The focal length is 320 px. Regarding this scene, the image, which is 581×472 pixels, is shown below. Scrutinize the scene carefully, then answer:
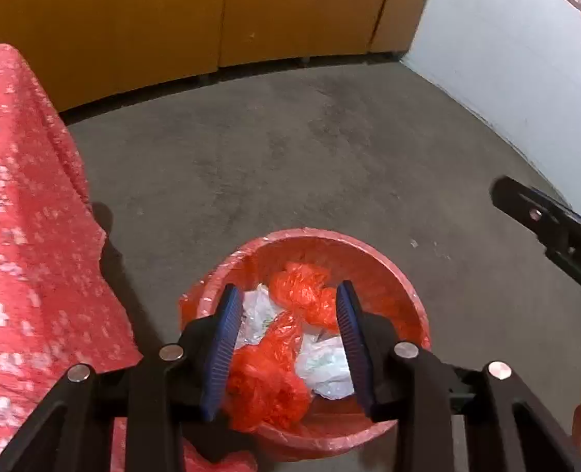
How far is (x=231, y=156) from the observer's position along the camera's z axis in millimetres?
885

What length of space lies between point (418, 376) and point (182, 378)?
6.2cm

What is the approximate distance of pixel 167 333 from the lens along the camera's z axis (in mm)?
576

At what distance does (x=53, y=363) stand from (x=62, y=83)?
1.008 meters

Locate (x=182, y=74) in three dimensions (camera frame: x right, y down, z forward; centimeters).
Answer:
(-38.7, -56.8, 98.2)

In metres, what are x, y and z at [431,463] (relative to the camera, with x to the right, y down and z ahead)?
(0.028, 0.046, 0.047)

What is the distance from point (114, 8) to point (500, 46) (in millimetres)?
1635

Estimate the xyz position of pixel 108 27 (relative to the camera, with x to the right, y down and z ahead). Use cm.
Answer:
(-54.6, -60.4, 67.7)

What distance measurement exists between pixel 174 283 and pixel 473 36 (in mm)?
1699

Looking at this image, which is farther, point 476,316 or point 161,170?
point 161,170

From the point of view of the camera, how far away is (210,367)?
83mm

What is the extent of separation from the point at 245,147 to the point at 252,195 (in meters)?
0.190

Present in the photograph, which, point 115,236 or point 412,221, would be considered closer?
point 115,236

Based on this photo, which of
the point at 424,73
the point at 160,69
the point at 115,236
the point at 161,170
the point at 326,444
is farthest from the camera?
the point at 424,73

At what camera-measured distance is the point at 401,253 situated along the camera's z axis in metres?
0.787

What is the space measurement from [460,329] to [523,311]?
272 millimetres

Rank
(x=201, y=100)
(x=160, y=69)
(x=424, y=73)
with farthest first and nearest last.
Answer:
(x=424, y=73), (x=201, y=100), (x=160, y=69)

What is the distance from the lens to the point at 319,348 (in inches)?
15.45

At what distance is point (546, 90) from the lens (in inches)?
39.71

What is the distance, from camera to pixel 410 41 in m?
1.476

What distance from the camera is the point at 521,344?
2.208 ft

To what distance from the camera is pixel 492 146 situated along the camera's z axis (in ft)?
4.090

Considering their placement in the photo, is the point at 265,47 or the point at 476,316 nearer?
the point at 476,316
